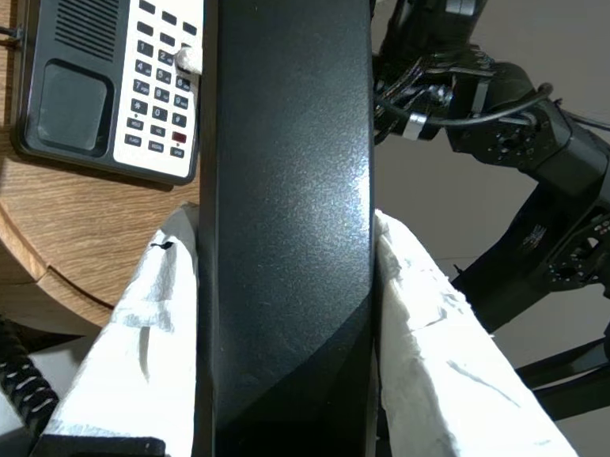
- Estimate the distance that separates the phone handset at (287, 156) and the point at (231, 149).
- 1.1 cm.
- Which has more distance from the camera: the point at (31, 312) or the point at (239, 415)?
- The point at (31, 312).
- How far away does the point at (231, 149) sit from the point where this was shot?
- 9.6 cm.
